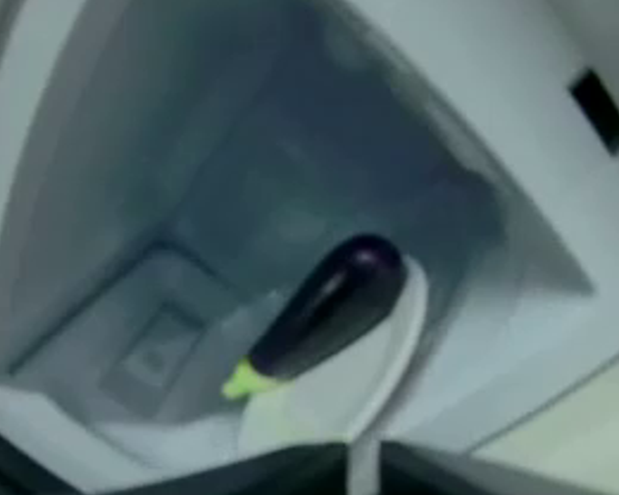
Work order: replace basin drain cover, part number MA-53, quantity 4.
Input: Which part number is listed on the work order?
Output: The part number listed is MA-53.
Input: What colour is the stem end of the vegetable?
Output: The stem end is bright yellow-green.
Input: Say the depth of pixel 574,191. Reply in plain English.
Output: Looks like 0.085 metres.
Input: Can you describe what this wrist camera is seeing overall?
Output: The camera looks into a pale, open container or basin with a shadowy bluish-grey interior. A shiny eggplant rests at an angle on a white, curved dish-like object near the dark gripper fingers at the bottom. The picture is somewhat blurry.
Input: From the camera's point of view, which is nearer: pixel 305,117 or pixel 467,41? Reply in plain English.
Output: It looks like pixel 467,41 is nearer.
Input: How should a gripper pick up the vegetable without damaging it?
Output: Close gently around the middle of its body, since its smooth skin could slip or bruise.
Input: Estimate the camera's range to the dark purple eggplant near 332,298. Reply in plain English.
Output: Depth: 0.179 metres.
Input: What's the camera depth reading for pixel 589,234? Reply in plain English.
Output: 0.089 metres, roughly.
